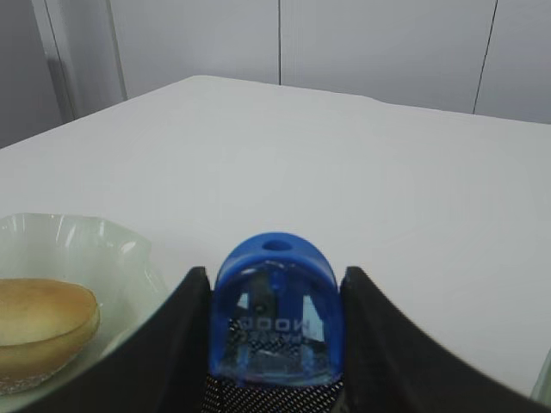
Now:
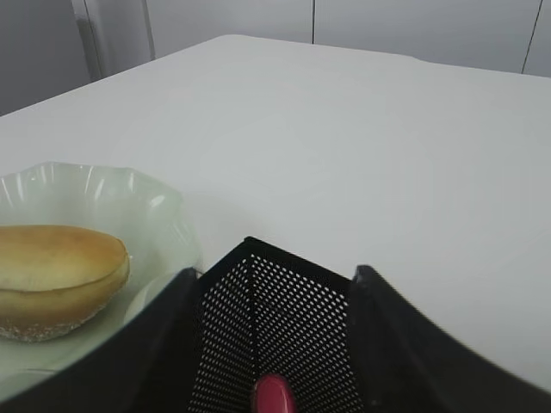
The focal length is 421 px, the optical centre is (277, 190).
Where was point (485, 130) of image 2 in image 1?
[438, 169]
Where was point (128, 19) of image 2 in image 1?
[99, 59]
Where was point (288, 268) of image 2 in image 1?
moved
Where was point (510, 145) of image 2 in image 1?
[460, 184]
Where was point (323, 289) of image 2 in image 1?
moved
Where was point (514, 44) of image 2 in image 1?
[464, 86]
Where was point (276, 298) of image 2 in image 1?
moved
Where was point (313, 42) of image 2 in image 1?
[280, 83]
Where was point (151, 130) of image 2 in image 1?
[122, 174]
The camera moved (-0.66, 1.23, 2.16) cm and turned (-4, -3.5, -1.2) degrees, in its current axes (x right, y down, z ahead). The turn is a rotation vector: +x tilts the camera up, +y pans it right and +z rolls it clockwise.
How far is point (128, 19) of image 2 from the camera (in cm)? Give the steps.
In image 1: (99, 59)
Lens distortion: small
With the camera's turn undone = (99, 59) rotated by (4, 3.5, 1.2) degrees = (128, 26)
Disparity in y = 26 − 19 = 7 px, too small to triangulate
Estimated depth ≈ 119.5 cm
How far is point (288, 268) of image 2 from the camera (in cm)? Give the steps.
In image 1: it moved, so can't triangulate
Estimated depth ≈ 17.2 cm
